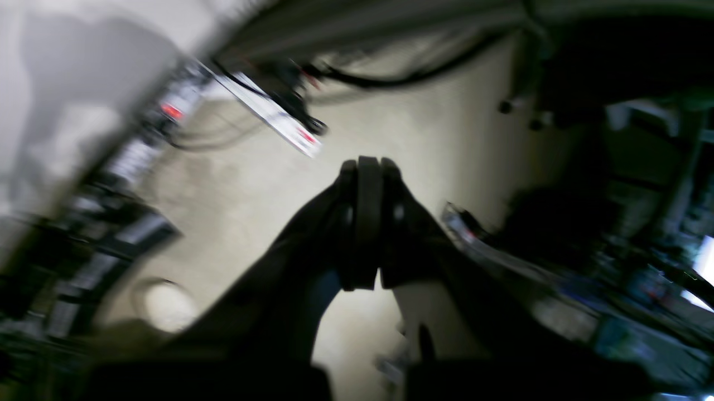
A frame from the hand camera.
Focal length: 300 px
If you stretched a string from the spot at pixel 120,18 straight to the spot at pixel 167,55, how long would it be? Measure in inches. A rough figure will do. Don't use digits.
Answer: One inch.
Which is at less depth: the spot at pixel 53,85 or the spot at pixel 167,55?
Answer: The spot at pixel 53,85.
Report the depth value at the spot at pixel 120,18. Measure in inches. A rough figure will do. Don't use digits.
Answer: Six inches.
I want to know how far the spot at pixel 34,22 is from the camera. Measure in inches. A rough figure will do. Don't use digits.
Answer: Five inches.
